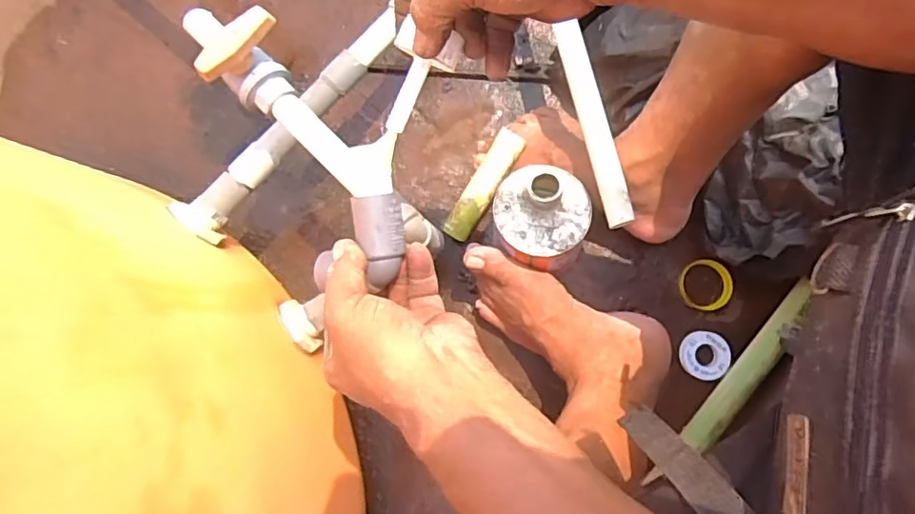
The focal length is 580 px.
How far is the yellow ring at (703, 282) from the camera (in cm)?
66.2
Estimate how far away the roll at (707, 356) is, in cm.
64.6
